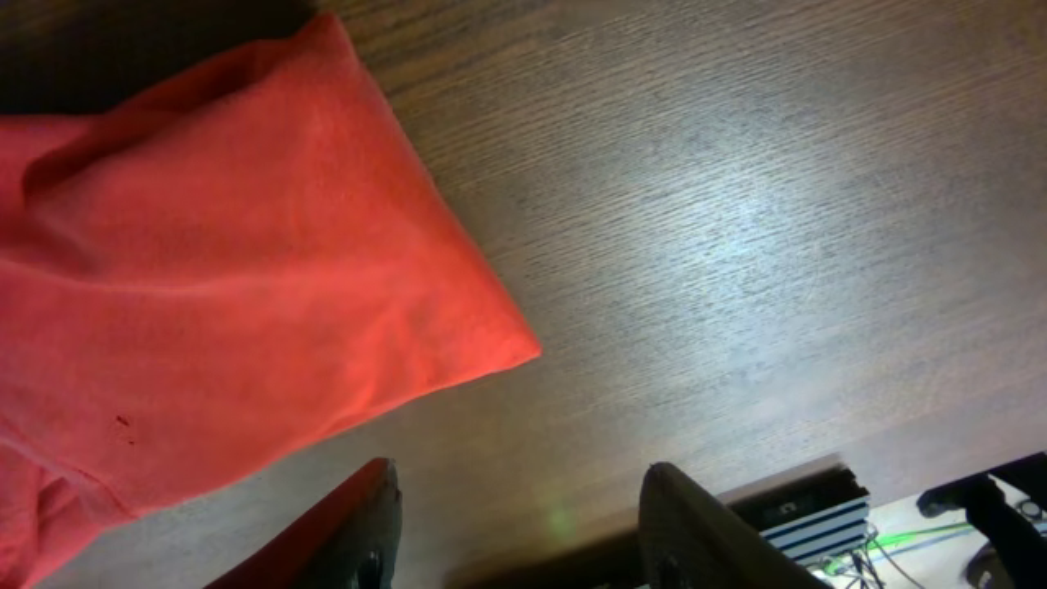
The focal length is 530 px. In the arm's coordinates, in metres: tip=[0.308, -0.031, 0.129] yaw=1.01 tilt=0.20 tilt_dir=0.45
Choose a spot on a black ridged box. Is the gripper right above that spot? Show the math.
Black ridged box: at (810, 511)
Where the gripper would land: (467, 232)
Gap right in the picture ≈ 0.215 m
Gap up in the picture ≈ -0.220 m
Picture right, in the arm's axes = (cos(yaw), sin(yaw)) = (cos(1.01), sin(1.01)) = (0.532, 0.847)
Picture up, in the arm's axes = (-sin(yaw), cos(yaw)) = (-0.847, 0.532)
Move = gap right * picture right + gap up * picture up = 0.215 * (0.532, 0.847) + (-0.220) * (-0.847, 0.532) = (0.301, 0.065) m
New position = tip + move = (0.308, -0.031) + (0.301, 0.065) = (0.609, 0.034) m
Length of the move = sqrt(0.301^2 + 0.065^2) = 0.308 m
Lined up (within 0.02 m)? 0.308 >= 0.02, so no
